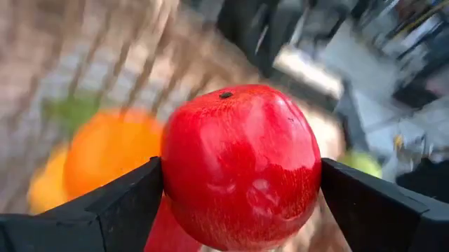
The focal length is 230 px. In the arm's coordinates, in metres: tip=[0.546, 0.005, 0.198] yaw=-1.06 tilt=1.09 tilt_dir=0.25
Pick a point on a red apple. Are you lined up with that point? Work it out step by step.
Red apple: pixel (241, 164)
Where the gripper would land if lowered straight down: (245, 165)
Error right in the image: about -0.015 m
Error up in the image: about -0.014 m
Image right, in the arm's axes = (cos(yaw), sin(yaw)) = (cos(-1.06), sin(-1.06)) = (0.489, -0.872)
Image up, in the arm's axes = (-sin(yaw), cos(yaw)) = (0.872, 0.489)
Move = error right * image right + error up * image up = -0.015 * (0.489, -0.872) + (-0.014) * (0.872, 0.489) = (-0.020, 0.006) m
New position = tip + move = (0.546, 0.005) + (-0.020, 0.006) = (0.526, 0.011) m
Length of the move = sqrt((-0.020)^2 + 0.006^2) = 0.021 m
Lined up (within 0.02 m)? 0.021 >= 0.02, so no
